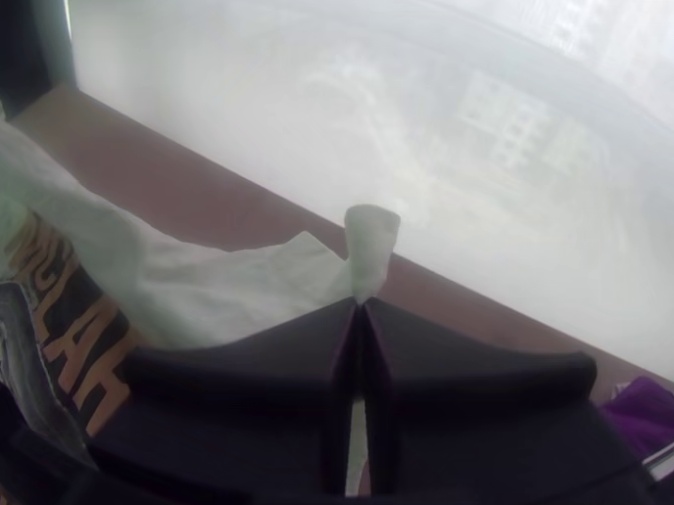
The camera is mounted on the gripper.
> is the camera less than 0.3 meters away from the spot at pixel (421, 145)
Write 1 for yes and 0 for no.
0
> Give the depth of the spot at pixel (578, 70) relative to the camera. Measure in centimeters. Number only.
27.9
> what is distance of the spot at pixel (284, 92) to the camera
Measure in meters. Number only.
0.446
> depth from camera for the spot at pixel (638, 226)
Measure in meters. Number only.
0.322
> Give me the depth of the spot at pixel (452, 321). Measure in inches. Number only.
11.6
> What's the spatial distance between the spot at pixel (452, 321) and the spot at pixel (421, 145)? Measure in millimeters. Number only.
230
